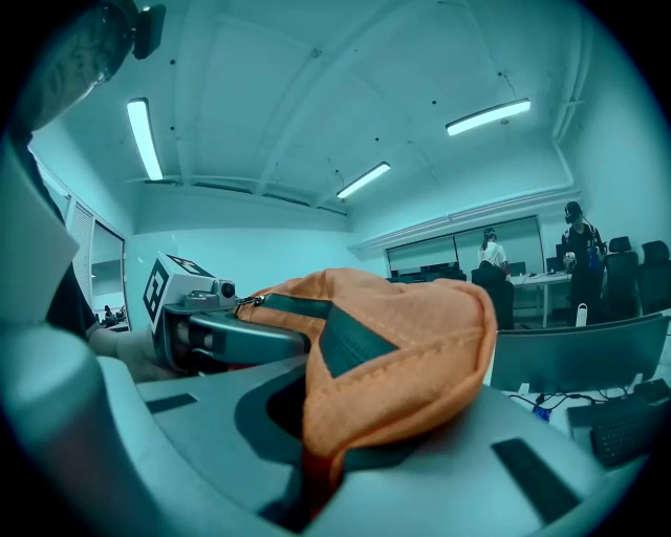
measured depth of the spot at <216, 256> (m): 2.32
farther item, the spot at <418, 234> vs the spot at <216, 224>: spot at <418, 234>
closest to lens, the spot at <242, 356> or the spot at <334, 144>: spot at <242, 356>
